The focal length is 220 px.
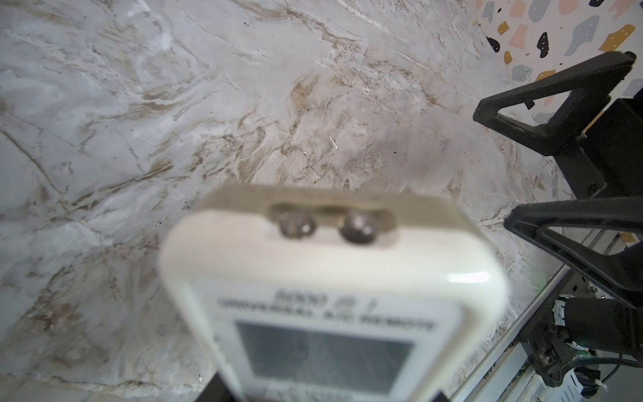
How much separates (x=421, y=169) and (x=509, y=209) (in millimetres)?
182

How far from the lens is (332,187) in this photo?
269mm

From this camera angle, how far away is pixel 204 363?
18.6 centimetres

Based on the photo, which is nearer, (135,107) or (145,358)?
(145,358)

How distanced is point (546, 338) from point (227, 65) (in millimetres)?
532

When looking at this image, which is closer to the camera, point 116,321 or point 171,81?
point 116,321

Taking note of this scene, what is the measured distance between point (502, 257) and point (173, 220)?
1.423 ft

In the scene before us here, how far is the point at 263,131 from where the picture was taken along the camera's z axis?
0.846 ft

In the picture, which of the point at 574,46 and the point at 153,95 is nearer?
the point at 153,95

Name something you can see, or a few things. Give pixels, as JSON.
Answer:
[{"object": "remote control", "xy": [334, 279]}]

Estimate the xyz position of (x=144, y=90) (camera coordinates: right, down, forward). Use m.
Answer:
(-0.172, -0.113, 0.226)

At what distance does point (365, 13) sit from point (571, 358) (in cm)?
57.3

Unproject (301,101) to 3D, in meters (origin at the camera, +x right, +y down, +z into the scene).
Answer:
(-0.020, -0.130, 0.286)

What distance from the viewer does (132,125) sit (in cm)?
21.4

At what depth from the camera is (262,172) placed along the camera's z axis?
0.245m

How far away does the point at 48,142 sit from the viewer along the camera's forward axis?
189 millimetres

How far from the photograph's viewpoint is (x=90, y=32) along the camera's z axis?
0.223 meters

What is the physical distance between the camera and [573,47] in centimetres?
45.1
